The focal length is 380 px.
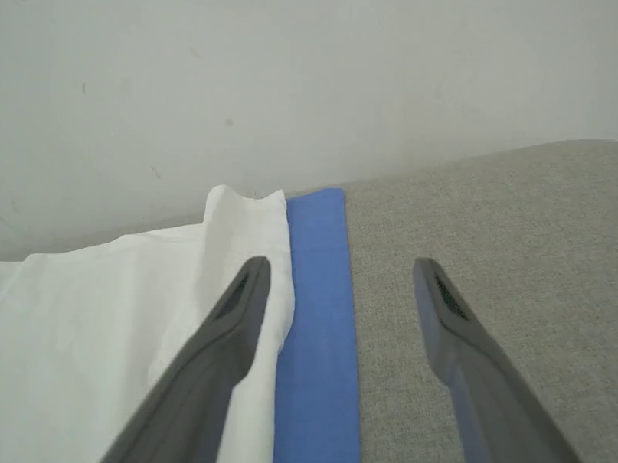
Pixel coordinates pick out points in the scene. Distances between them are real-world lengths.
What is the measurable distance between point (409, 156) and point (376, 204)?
218 millimetres

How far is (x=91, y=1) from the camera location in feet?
1.35

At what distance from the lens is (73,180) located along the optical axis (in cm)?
55.2

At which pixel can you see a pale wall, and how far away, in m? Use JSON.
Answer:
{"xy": [345, 60], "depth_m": 0.446}

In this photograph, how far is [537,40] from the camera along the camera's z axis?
0.42 m

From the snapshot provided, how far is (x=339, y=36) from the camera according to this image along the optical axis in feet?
1.41

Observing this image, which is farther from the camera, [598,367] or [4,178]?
[4,178]

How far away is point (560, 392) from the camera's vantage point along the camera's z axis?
0.569ft

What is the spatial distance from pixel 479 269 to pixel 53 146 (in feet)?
1.79

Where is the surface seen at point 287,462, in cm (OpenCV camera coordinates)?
(-1.0, 10.8, 18.0)

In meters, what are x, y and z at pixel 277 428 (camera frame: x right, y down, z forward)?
(-0.016, 0.099, 0.193)

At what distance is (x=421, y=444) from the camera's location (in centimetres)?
17.3

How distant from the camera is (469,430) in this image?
6.9 centimetres

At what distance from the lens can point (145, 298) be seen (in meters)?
0.30

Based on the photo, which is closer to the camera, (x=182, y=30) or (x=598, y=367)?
(x=598, y=367)

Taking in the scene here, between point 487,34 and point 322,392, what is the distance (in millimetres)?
440

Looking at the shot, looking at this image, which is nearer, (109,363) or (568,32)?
(109,363)

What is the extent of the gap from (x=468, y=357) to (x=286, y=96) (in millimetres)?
446
